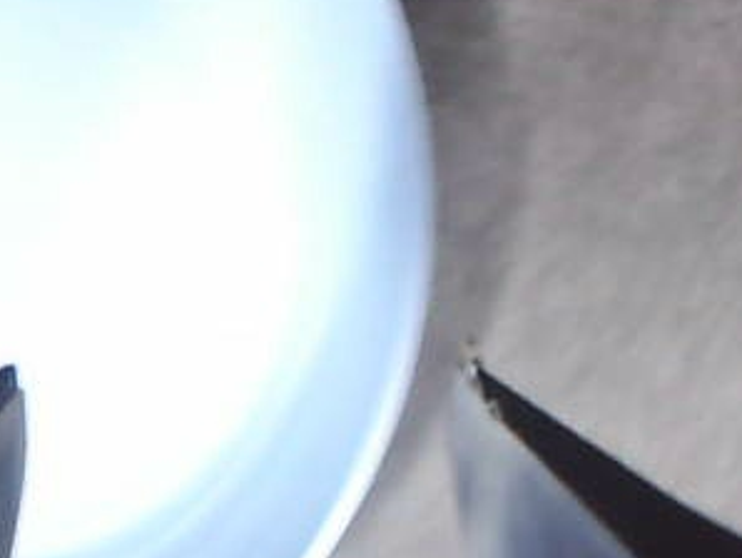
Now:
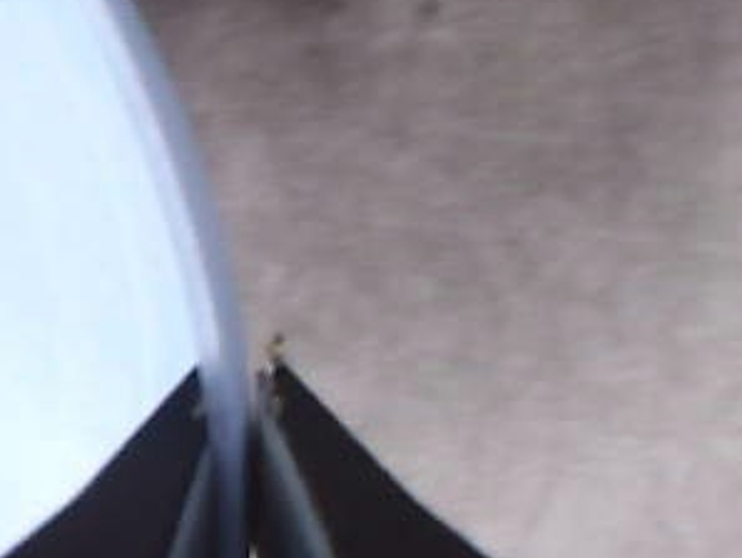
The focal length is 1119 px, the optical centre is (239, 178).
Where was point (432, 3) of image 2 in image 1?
out of view
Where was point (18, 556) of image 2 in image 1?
on the gripper
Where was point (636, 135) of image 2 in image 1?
[566, 61]
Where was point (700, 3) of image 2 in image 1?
out of view
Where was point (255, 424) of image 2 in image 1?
on the gripper
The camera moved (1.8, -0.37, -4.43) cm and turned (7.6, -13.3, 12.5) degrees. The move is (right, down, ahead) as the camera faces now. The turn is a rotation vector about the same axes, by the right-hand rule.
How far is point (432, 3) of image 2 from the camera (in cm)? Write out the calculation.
Match in image 1: out of view, so can't triangulate
Depth ≈ 24.3 cm
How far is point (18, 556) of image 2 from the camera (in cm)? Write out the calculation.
Match in image 1: it moves with the camera, so can't triangulate
Depth ≈ 8.7 cm
